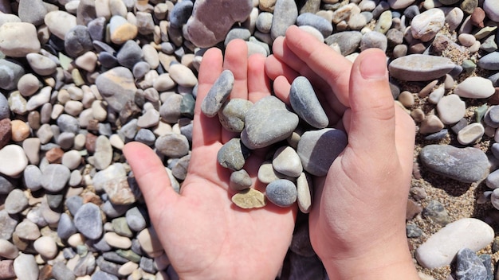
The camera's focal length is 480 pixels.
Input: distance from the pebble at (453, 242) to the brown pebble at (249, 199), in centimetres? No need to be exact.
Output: 13 centimetres
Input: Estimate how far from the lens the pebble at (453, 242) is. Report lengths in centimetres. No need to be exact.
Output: 29 centimetres
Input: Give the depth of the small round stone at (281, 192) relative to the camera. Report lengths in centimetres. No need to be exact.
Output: 27 centimetres
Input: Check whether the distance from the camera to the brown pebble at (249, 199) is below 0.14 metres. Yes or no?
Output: no
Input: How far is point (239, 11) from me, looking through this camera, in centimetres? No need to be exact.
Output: 30 centimetres
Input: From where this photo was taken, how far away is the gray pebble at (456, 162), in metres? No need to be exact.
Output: 0.29 metres
